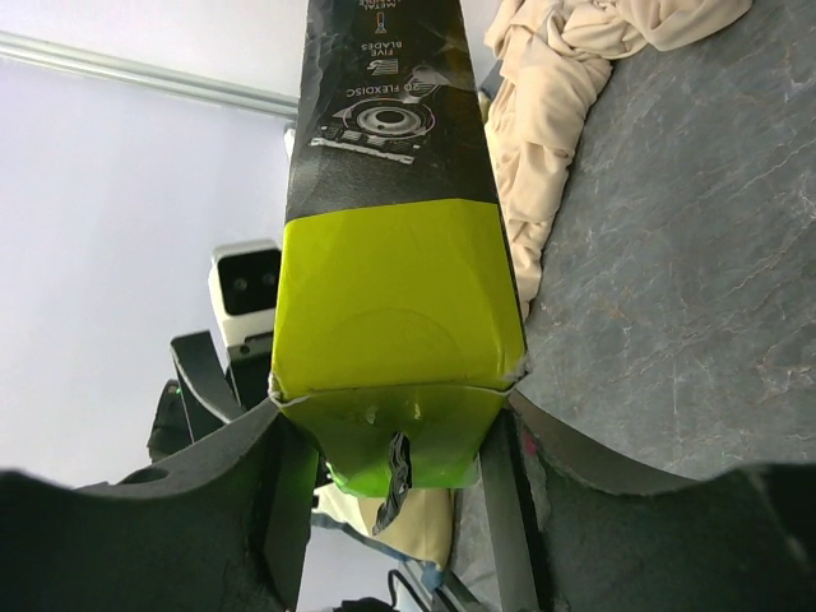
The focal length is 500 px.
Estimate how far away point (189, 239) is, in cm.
84.6
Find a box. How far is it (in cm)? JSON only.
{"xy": [400, 332], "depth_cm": 9.5}
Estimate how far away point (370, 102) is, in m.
0.126
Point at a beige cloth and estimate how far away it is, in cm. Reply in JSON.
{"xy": [556, 45], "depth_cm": 42.5}
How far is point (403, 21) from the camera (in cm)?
14.4
